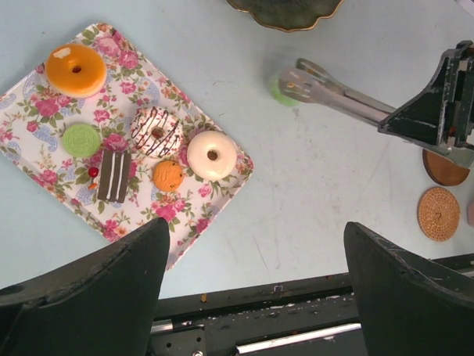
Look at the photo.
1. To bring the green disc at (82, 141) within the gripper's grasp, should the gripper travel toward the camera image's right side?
No.
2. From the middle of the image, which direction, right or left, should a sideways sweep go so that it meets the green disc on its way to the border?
Left.
